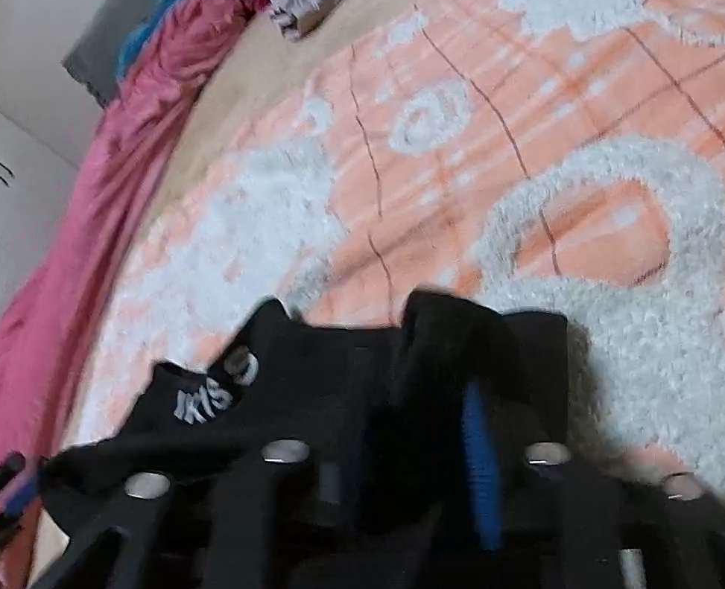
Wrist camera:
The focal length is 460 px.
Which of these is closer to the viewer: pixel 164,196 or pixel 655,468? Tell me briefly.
Closer: pixel 655,468
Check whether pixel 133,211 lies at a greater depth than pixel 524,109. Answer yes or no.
Yes.
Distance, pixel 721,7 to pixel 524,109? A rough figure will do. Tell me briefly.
approx 5 inches
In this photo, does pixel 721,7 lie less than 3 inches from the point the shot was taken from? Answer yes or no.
No.
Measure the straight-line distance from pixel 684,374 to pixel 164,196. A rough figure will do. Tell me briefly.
Somewhere around 32 inches.
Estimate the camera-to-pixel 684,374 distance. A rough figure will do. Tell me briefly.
Roughly 4 inches from the viewpoint.
